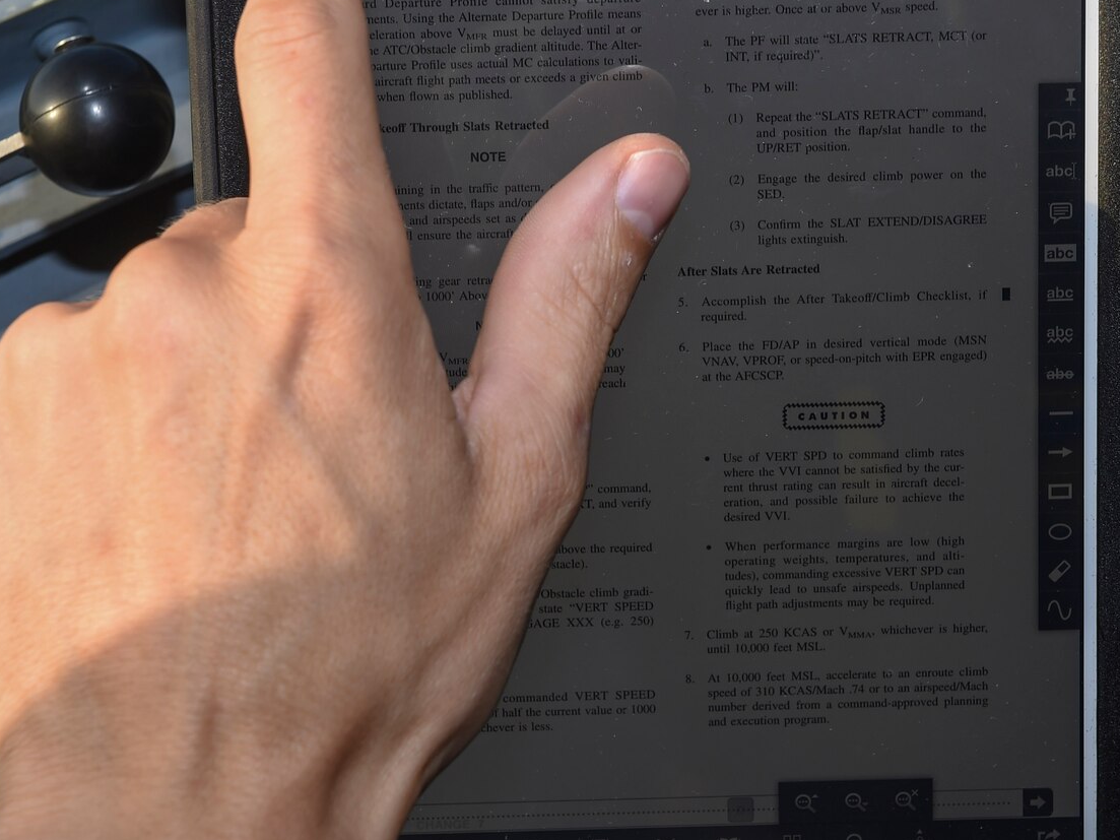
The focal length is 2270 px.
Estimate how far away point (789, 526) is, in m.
0.41
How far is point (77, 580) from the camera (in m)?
0.34
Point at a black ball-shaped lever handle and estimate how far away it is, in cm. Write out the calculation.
Position in the image: (96, 118)
Opposite edges: (50, 55), (143, 181)
Apparent size = √((143 − 50)² + (181 − 55)²) = 157 px
Physical size ≈ 3.1 cm
Depth = focal length × physical size / apparent size = 2270 × 3.1 / 157 = 44.8 cm
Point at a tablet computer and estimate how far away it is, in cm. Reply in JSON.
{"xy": [801, 309], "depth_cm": 40.8}
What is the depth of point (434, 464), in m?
0.35
